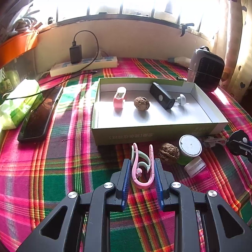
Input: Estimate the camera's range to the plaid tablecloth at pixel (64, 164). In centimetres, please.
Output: 13.5 cm
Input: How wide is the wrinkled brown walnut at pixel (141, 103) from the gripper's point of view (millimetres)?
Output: 27 mm
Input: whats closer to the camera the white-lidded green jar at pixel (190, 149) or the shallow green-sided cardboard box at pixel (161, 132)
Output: the white-lidded green jar
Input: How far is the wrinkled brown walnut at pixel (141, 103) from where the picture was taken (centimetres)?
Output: 20.4 cm
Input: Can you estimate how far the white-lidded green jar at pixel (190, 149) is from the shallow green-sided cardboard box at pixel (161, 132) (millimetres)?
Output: 47 mm
